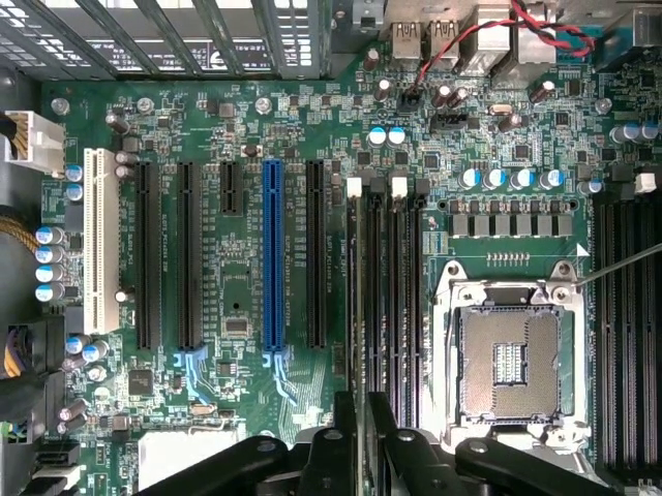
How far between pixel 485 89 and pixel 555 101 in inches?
1.44

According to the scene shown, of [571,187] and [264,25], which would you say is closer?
[264,25]

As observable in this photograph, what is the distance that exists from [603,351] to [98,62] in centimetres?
28.1

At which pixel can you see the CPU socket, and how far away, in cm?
(509,357), 20.2 cm

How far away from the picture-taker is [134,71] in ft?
0.64

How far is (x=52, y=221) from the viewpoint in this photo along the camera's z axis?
0.658ft

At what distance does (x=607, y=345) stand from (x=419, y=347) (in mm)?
95

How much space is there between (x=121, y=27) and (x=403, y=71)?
127 mm

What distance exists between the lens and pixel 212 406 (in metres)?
0.20

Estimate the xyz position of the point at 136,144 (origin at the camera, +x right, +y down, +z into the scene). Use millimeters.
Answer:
(-96, -54, 200)

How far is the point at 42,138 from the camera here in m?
0.18

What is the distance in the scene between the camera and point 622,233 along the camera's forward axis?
202 millimetres

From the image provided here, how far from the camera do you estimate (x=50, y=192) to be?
201 mm

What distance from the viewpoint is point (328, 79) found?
20.5cm

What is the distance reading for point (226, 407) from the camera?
20.1 centimetres

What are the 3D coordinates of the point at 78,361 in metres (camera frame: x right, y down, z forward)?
(-0.121, 0.052, 0.193)

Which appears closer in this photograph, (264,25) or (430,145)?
(264,25)
